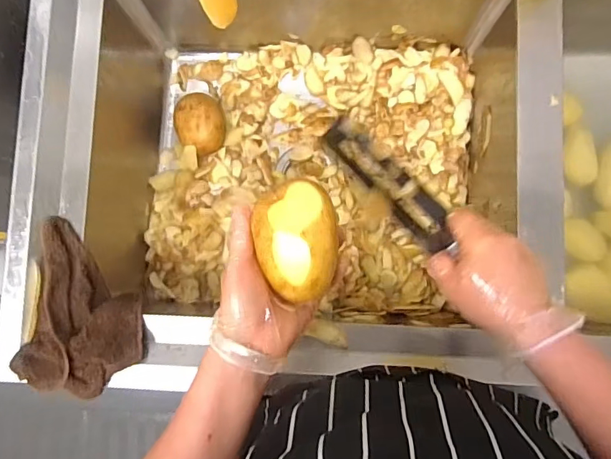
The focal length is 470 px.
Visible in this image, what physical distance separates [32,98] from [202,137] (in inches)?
9.70

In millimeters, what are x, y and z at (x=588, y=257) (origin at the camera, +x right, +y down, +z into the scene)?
(420, 41, 693)

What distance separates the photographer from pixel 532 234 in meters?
0.525

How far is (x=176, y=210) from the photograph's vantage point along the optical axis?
2.459 ft

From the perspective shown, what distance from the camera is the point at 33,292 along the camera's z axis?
519mm

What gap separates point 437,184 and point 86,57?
0.519 meters

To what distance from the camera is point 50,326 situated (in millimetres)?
515

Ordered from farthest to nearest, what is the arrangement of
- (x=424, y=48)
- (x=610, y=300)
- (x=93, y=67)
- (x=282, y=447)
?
(x=424, y=48), (x=610, y=300), (x=93, y=67), (x=282, y=447)

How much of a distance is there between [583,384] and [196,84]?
697mm

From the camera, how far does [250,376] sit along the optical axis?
0.372 metres

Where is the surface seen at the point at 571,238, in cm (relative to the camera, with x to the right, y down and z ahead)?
(40.1, 1.4, 70.4)

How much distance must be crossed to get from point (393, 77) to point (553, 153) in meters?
0.318

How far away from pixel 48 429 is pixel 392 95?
1.244 meters

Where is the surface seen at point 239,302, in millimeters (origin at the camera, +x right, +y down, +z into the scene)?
(-52, 58, 369)

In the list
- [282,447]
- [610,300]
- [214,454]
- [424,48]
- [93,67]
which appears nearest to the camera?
[282,447]

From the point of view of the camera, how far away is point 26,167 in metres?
0.531

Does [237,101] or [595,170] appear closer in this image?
[595,170]

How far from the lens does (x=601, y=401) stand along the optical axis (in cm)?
32.7

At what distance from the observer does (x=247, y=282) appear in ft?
1.214

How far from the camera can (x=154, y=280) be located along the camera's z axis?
2.451ft

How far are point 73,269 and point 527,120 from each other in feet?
1.806

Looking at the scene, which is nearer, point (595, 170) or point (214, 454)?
point (214, 454)

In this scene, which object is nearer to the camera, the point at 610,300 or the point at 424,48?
the point at 610,300
